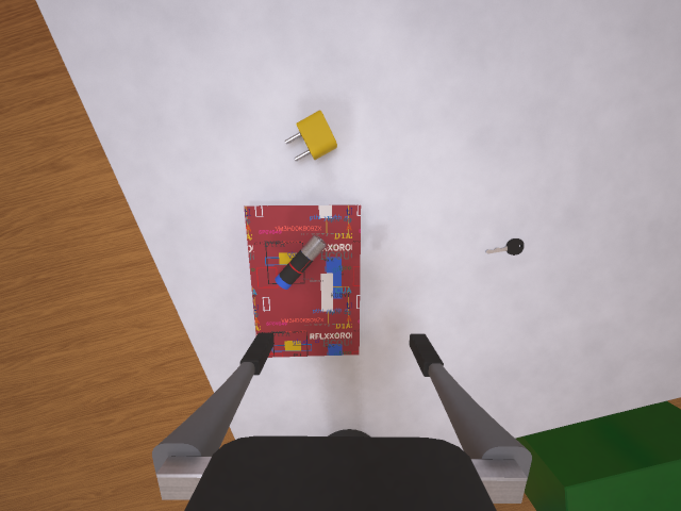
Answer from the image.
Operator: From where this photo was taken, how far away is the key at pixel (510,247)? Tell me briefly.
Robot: Looks like 29.1 cm.
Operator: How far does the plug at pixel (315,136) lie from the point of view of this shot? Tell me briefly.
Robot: Around 23.8 cm.
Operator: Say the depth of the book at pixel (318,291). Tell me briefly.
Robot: Close to 27.3 cm.
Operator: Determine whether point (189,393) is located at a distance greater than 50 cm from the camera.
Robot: Yes.
